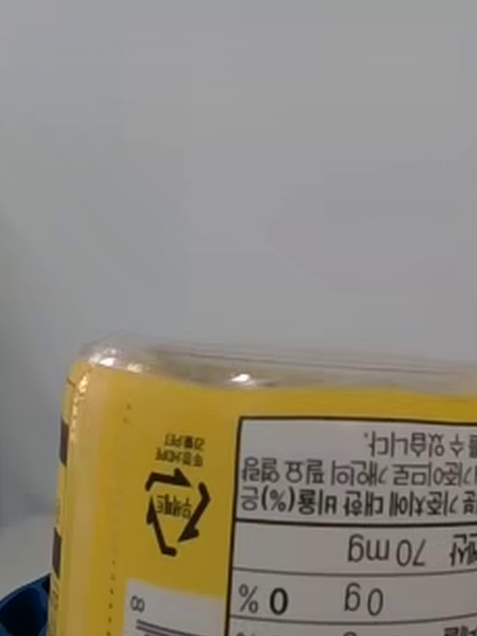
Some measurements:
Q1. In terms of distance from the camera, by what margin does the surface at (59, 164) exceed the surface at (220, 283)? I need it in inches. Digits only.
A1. 2.9

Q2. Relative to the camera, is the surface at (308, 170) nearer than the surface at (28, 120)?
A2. Yes.

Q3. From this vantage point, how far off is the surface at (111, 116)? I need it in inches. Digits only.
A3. 19.4

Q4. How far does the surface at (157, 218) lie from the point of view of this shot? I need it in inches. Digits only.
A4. 19.4

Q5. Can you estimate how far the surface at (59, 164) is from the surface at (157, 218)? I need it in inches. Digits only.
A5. 3.9

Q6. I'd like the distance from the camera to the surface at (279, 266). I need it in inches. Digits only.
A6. 17.1

